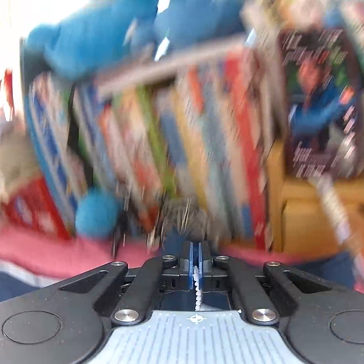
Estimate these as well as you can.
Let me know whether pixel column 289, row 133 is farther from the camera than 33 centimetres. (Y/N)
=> N
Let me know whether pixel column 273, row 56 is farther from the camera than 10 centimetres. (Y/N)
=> Y
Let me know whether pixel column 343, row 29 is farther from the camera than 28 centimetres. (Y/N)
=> N
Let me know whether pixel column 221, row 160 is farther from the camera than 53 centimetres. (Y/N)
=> N
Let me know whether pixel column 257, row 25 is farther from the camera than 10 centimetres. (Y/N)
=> Y
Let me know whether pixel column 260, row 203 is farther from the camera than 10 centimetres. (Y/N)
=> Y
